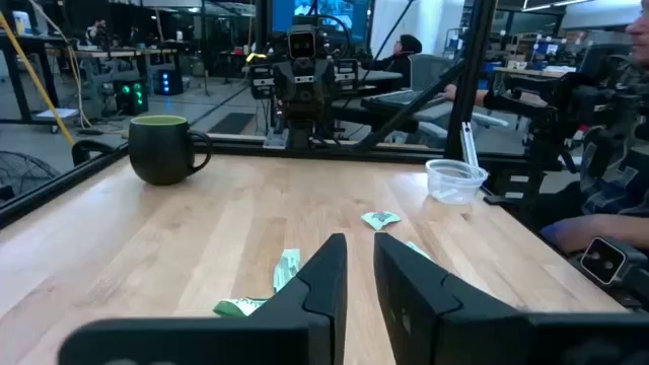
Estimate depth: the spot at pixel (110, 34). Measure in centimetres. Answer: 347.5
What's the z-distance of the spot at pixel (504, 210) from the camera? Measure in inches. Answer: 22.8
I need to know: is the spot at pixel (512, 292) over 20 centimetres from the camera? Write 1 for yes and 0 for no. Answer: 1
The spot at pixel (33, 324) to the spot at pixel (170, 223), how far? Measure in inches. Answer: 7.2
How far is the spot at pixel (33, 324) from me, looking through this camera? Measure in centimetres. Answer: 27.9
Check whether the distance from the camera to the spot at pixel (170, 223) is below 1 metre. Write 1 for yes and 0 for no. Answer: 1
